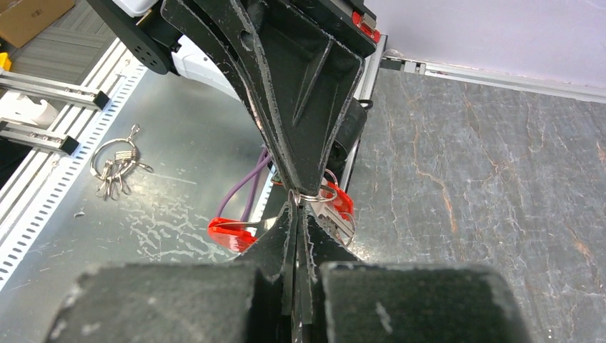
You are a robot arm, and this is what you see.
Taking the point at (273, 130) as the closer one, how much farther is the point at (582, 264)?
about 26.4 centimetres
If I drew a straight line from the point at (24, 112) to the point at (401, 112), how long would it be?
about 72.7 centimetres
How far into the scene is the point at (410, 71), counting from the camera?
about 60.1 centimetres
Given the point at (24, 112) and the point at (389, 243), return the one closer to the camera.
the point at (389, 243)
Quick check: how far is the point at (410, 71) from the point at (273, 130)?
about 53.3 centimetres
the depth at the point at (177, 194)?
about 51.2 centimetres
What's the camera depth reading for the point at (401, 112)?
about 54.7 centimetres
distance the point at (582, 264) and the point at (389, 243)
about 25.6 centimetres
